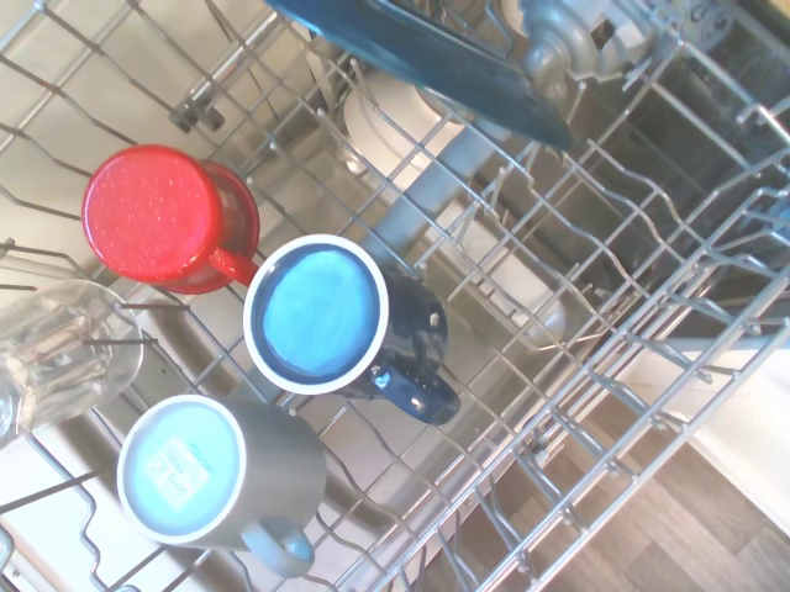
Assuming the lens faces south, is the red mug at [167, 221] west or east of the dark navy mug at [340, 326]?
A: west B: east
B
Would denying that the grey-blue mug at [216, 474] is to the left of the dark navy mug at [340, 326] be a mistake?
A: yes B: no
A
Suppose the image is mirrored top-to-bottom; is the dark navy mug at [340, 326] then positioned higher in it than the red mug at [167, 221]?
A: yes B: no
A
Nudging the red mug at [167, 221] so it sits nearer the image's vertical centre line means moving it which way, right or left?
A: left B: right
B
